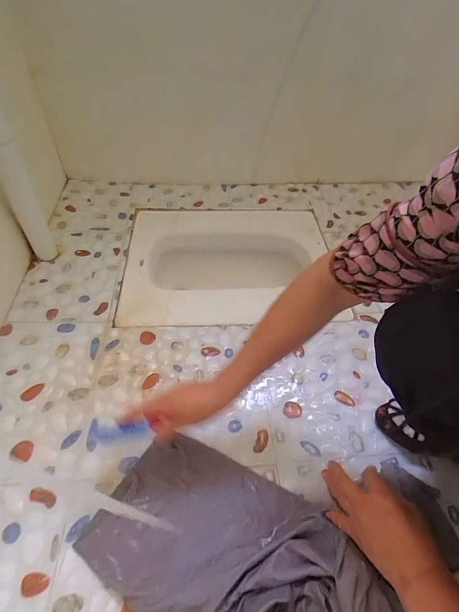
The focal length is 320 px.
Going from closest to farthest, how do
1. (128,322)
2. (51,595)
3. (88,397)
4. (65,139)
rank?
(51,595), (88,397), (128,322), (65,139)

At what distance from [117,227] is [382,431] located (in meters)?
0.769

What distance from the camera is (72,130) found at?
34.33 inches

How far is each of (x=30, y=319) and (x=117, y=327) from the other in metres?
0.173

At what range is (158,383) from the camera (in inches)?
22.93

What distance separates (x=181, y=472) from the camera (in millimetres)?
484

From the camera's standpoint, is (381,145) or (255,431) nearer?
(255,431)

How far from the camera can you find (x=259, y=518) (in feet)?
1.480

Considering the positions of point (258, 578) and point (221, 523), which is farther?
point (221, 523)

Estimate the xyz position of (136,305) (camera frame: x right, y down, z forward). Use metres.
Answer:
(-0.204, -0.002, 0.709)

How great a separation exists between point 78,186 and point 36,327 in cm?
49.1

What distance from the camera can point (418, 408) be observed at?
1.028ft

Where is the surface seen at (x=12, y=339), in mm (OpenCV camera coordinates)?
(-414, 63, 618)

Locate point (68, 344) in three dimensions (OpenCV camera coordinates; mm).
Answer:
(-310, 75, 625)

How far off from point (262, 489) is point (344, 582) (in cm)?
15.1

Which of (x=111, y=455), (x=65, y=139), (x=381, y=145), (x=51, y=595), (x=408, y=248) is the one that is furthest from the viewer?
(x=381, y=145)

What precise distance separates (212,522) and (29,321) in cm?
50.5

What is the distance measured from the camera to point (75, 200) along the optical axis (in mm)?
909

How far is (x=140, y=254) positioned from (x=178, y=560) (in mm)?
646

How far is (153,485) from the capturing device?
1.528 ft

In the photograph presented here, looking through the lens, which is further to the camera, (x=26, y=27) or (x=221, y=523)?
(x=26, y=27)

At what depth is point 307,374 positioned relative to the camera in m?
0.614

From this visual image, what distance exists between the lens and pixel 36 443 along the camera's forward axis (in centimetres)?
49.7
